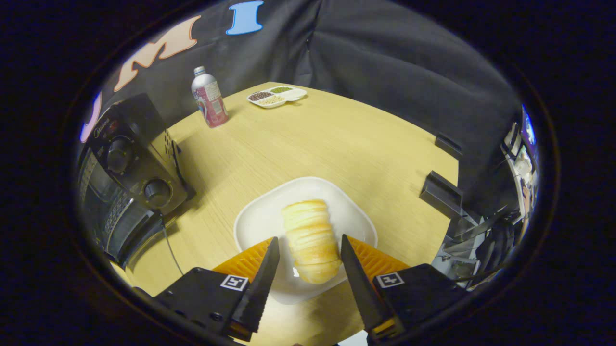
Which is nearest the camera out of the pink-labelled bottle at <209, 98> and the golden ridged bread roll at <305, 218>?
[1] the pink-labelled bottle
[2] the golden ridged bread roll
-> [2]
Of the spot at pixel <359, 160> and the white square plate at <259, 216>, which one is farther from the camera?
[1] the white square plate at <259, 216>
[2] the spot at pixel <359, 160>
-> [2]
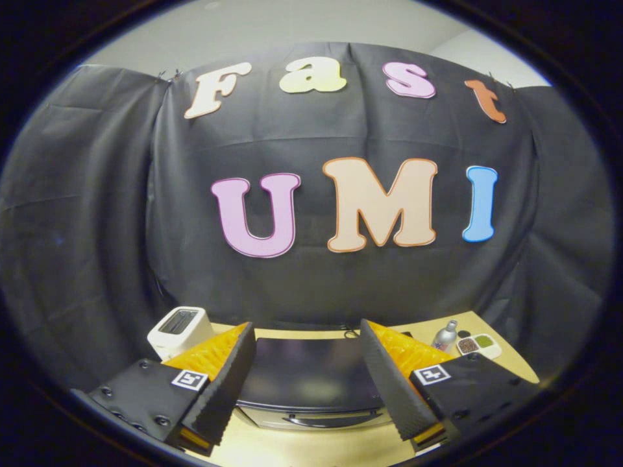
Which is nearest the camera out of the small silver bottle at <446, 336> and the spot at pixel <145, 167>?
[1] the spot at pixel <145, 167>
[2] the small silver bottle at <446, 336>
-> [2]
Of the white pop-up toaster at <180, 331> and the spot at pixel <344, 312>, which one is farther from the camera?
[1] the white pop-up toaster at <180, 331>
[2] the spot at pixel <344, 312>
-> [2]
